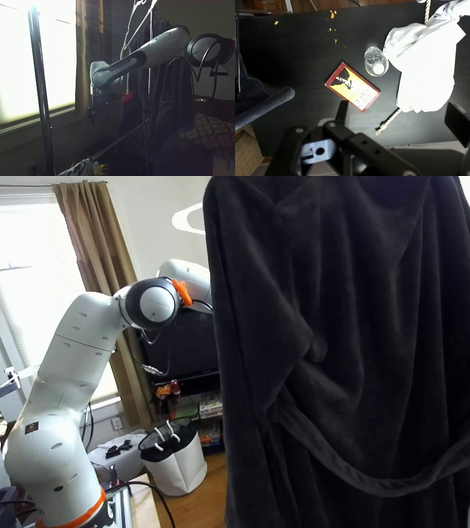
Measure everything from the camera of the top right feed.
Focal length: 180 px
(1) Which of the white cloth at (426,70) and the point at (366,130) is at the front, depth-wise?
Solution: The white cloth at (426,70).
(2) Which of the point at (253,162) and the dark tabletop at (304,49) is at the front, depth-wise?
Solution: The dark tabletop at (304,49).
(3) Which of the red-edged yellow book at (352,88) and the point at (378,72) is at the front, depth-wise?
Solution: The point at (378,72).
